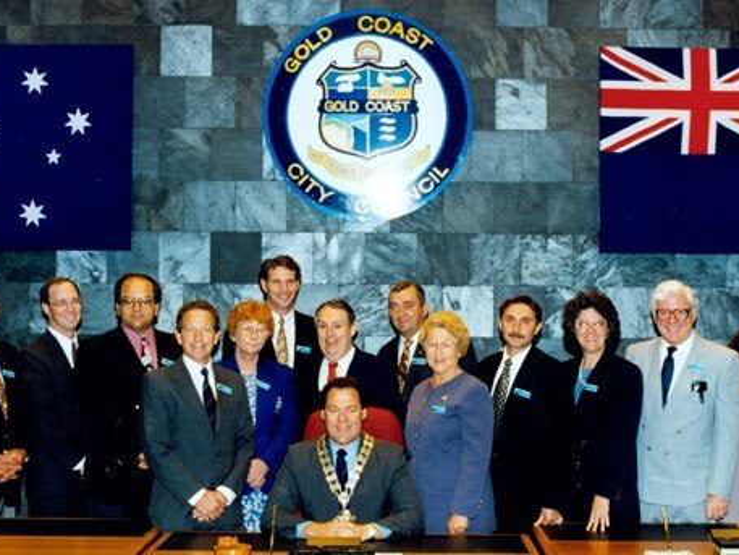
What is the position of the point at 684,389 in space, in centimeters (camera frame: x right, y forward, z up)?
(140, 553, -50)

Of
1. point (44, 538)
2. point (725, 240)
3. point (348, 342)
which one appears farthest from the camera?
point (725, 240)

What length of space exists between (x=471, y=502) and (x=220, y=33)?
3821 mm

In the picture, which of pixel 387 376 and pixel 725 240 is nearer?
pixel 387 376

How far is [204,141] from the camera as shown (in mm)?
7879

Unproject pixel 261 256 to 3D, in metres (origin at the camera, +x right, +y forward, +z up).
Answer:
(-0.68, 7.84, 0.13)

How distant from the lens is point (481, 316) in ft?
25.5

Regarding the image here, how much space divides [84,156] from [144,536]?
362 centimetres

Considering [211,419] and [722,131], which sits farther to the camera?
[722,131]

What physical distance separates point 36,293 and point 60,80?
1341mm

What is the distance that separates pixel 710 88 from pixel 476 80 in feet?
4.75

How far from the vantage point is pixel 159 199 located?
788cm

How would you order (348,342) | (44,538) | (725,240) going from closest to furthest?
1. (44,538)
2. (348,342)
3. (725,240)

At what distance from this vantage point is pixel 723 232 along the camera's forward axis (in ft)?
25.2

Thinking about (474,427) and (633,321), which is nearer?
(474,427)

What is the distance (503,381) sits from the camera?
5791mm

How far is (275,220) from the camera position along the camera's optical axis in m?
7.85

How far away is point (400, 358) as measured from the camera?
6.49 metres

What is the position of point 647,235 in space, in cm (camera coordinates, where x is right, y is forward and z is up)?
(172, 770, 26)

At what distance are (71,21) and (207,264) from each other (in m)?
1.74

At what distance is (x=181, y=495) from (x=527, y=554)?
1.61 metres

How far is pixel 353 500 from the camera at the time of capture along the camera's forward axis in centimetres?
501

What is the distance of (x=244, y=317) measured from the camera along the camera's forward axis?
5843mm
